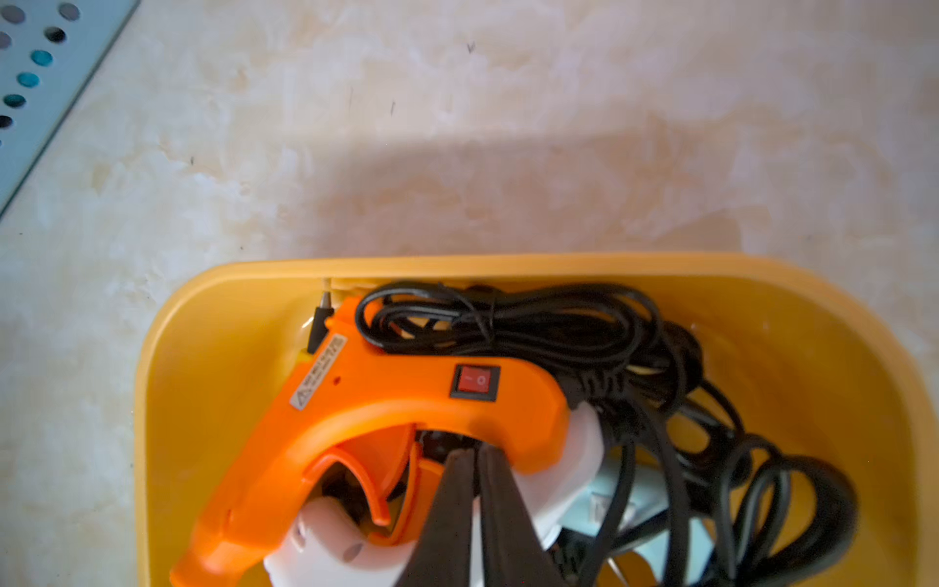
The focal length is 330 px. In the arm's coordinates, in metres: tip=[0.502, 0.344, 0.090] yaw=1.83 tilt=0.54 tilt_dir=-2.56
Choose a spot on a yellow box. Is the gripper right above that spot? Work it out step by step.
Yellow box: at (203, 353)
Where the gripper would land: (500, 404)
Gap right in the picture: about -0.122 m
Gap up in the picture: about 0.026 m
Picture right, in the arm's axes = (cos(yaw), sin(yaw)) = (cos(1.83), sin(1.83)) = (-0.256, 0.967)
Picture up, in the arm's axes = (-sin(yaw), cos(yaw)) = (-0.967, -0.256)
Move = gap right * picture right + gap up * picture up = -0.122 * (-0.256, 0.967) + 0.026 * (-0.967, -0.256) = (0.006, -0.125) m
Target = tip + move = (0.502, 0.344) + (0.006, -0.125) = (0.508, 0.219) m
Distance to move = sqrt(0.006^2 + (-0.125)^2) = 0.125 m
Lined up (within 0.02 m)? 0.125 >= 0.02, so no
